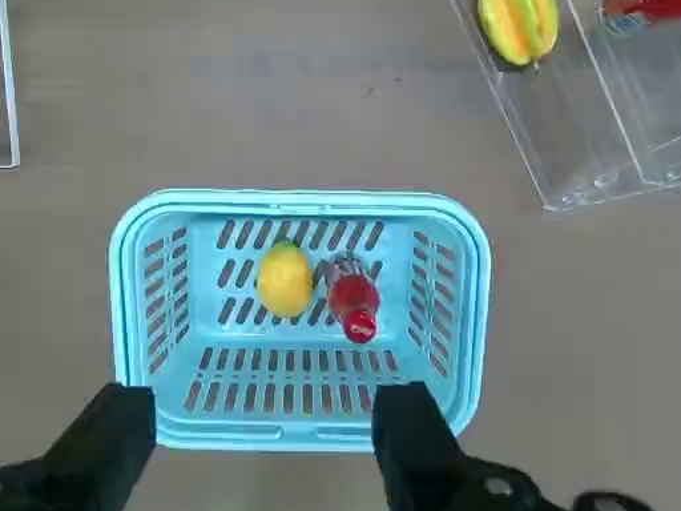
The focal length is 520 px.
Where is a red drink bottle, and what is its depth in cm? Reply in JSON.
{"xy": [353, 300], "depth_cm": 46.4}
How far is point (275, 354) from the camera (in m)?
0.60
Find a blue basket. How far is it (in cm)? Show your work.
Position in the image: (298, 202)
Endpoints: (111, 320), (487, 320)
Span in pixels = 487 - 111 = 376 px
Actual span ≈ 32.3 cm
Depth = focal length · actual span / span in pixels = 520 · 32.3 / 376 = 44.7 cm
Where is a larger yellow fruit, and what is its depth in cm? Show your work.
Position in the image: (516, 11)
Endpoints: (478, 14), (557, 14)
Span in pixels = 557 - 478 = 79 px
Actual span ≈ 7.9 cm
Depth = focal length · actual span / span in pixels = 520 · 7.9 / 79 = 52.0 cm
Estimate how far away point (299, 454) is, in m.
0.66
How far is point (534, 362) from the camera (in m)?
0.64
